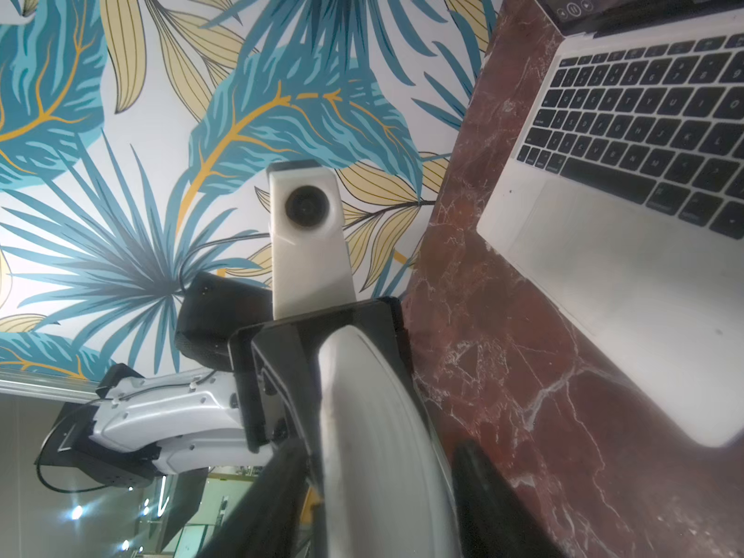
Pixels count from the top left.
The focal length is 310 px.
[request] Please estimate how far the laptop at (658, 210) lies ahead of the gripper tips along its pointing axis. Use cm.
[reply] 14.7
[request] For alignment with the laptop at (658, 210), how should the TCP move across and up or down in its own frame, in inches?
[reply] right 7.4 and up 1.2
